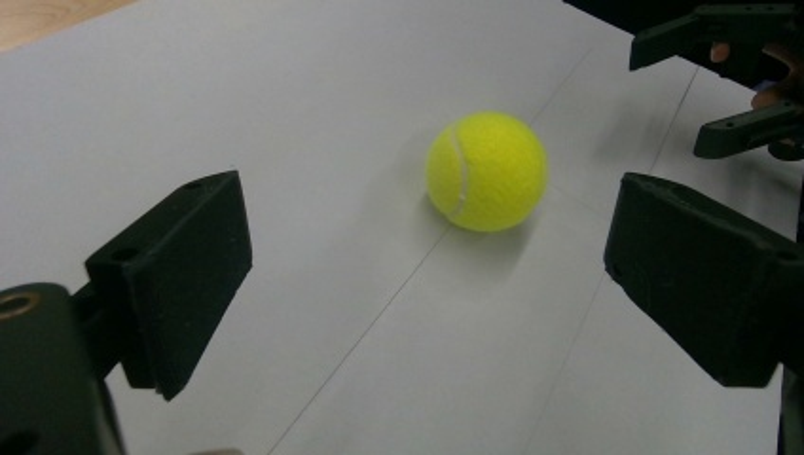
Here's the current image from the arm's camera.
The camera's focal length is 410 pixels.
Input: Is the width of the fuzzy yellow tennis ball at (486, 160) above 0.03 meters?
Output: yes
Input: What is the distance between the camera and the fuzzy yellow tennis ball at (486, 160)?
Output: The depth is 0.202 meters.
